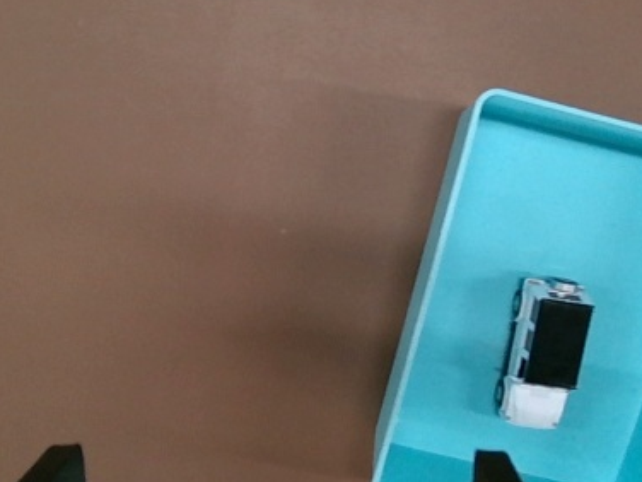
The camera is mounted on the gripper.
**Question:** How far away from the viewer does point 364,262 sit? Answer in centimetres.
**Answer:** 55.8 cm

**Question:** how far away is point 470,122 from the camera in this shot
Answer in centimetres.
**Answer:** 43.5 cm

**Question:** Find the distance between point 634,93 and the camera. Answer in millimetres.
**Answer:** 528 mm

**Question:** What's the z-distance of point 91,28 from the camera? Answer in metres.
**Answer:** 0.531 m

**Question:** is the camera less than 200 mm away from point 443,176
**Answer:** no

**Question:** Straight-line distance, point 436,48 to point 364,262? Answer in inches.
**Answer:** 7.2 in

